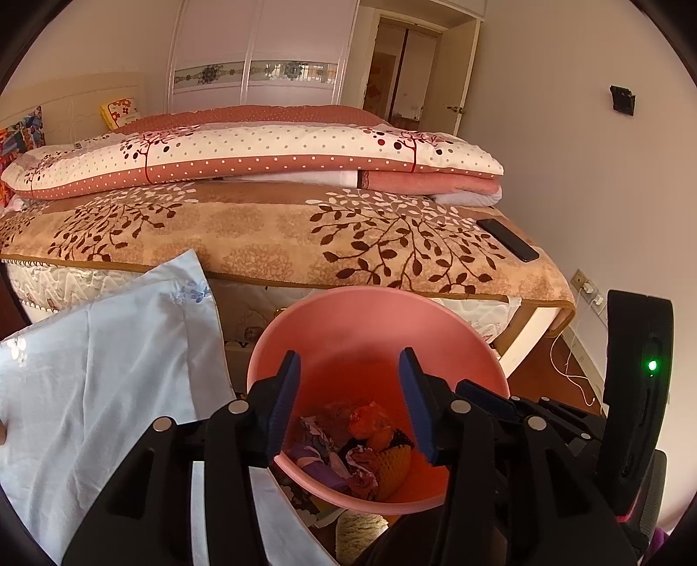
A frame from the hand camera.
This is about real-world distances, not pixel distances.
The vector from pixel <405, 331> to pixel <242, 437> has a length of 26 centimeters.
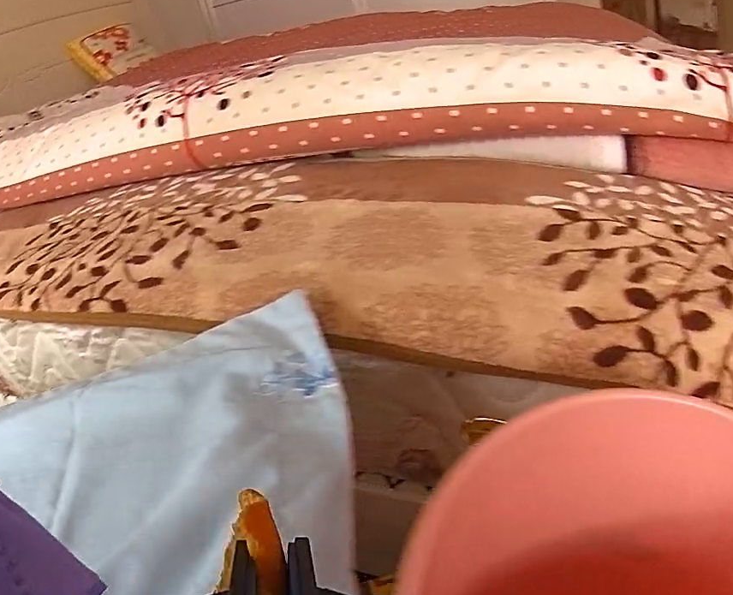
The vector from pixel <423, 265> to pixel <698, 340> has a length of 21 centimeters.
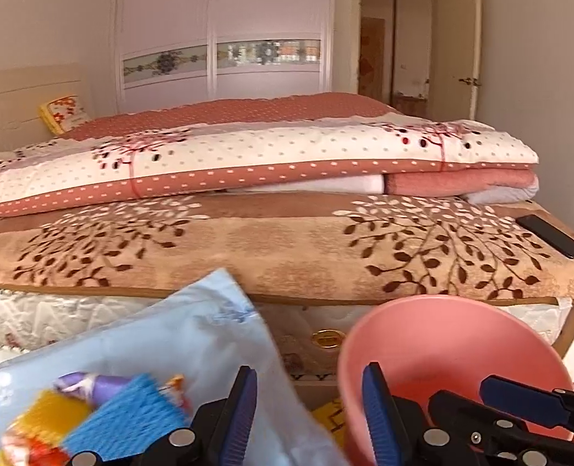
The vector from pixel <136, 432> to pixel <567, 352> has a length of 70 centimeters.
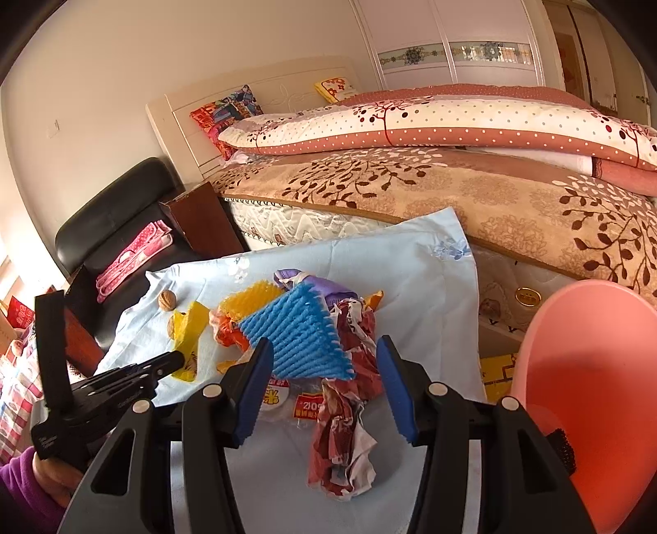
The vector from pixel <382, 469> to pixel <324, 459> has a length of 4 centimeters.
